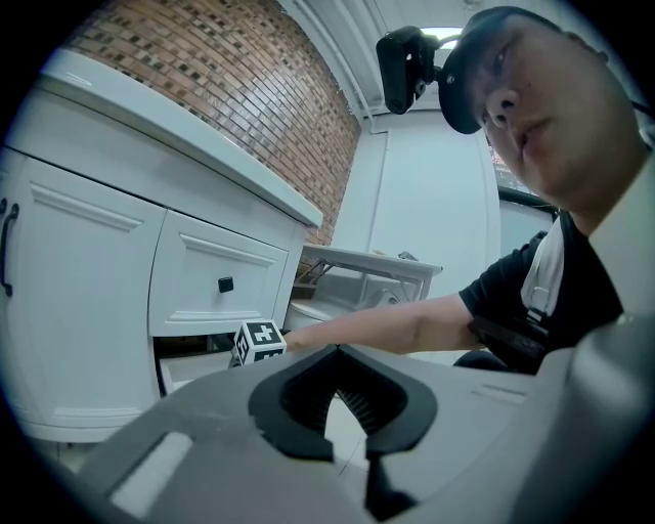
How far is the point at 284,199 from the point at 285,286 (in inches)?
9.27

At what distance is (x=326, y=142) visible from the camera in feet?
3.713

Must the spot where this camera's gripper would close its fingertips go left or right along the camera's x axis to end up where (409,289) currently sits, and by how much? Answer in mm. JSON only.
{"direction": "right", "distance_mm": 497}

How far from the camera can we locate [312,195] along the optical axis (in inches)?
44.45

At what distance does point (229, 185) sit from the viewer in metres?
0.255

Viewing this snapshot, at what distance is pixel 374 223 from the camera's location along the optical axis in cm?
126.8

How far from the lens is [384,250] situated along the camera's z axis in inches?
46.99

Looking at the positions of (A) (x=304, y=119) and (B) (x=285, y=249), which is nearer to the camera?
(B) (x=285, y=249)

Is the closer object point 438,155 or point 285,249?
point 285,249

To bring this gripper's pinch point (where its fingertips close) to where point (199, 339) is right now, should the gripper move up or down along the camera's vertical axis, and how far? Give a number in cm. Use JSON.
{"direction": "down", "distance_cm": 30.6}

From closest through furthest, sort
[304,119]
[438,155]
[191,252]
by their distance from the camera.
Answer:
[191,252], [304,119], [438,155]

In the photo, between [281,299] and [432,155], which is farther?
[432,155]

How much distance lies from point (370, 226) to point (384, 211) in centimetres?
17.8

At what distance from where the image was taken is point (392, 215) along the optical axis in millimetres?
1213

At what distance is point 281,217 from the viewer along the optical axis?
380 millimetres

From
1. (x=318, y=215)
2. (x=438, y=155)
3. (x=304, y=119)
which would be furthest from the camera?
(x=438, y=155)

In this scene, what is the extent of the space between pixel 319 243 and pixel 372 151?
1159 mm

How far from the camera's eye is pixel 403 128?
1301 mm

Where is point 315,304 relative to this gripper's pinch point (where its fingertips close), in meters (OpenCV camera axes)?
(-0.096, 0.205, 0.811)

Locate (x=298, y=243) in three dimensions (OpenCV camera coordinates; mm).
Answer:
(-93, -56, 444)

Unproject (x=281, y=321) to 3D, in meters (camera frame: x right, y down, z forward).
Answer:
(-0.145, 0.181, 0.439)

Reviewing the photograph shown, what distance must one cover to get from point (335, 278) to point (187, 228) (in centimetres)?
110.4

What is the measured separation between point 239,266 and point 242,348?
0.169 meters

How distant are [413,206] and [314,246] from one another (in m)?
0.950

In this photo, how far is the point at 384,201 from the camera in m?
1.265

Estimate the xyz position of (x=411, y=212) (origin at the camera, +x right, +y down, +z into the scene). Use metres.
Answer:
(0.666, -0.407, 1.144)

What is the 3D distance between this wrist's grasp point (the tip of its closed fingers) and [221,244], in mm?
283
